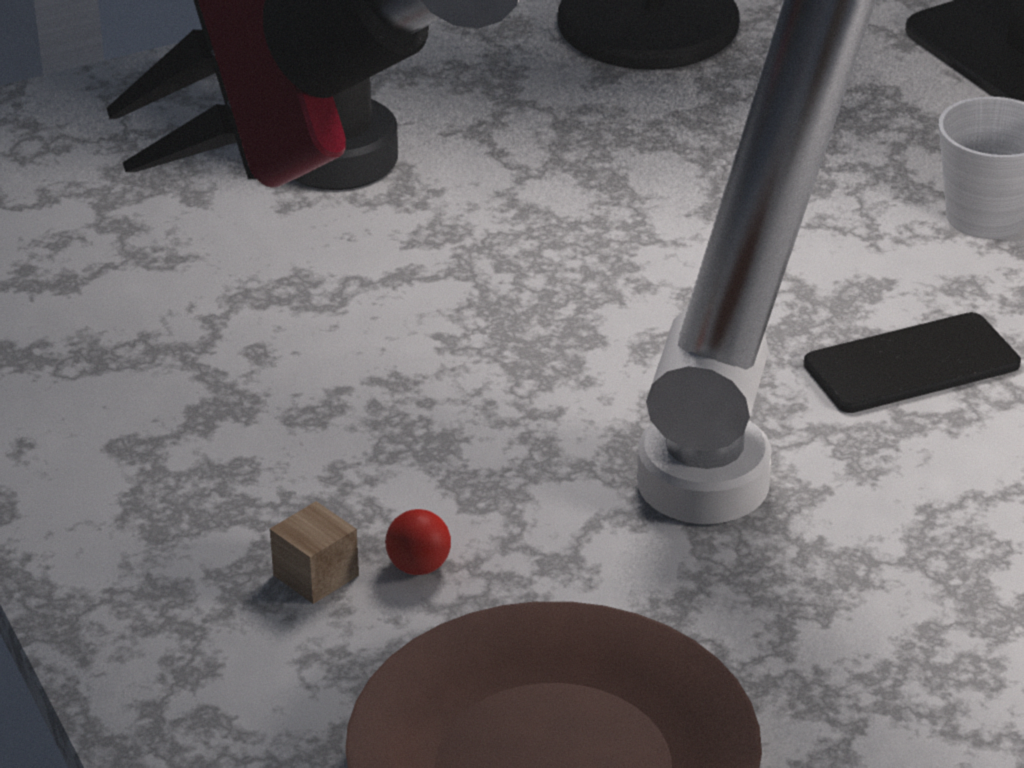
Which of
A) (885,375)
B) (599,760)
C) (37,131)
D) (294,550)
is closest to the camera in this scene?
(599,760)

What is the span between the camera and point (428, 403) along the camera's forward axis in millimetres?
1875

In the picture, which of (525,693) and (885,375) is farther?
(885,375)

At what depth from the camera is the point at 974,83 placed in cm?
221.1

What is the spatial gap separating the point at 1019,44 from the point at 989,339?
1.343ft

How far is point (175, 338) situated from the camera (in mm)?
1939

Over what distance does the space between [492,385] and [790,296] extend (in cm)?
24.1

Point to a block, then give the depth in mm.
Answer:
(314,552), 1689 mm

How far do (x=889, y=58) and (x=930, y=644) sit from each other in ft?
2.357

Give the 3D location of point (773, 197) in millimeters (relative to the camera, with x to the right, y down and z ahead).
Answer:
(156, -112, 1625)

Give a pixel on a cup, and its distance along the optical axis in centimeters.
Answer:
(984, 166), 198.4 centimeters

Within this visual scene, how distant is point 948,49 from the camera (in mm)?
2240

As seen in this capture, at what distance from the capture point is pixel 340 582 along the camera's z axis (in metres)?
1.720

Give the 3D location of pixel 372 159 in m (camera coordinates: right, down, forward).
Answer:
(-0.107, -0.172, 2.084)

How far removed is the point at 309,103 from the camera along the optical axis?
1.643 meters

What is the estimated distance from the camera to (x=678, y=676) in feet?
5.353

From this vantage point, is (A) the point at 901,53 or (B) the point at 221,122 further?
(A) the point at 901,53

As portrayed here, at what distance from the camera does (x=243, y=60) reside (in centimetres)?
166.3

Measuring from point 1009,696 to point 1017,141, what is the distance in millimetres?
559
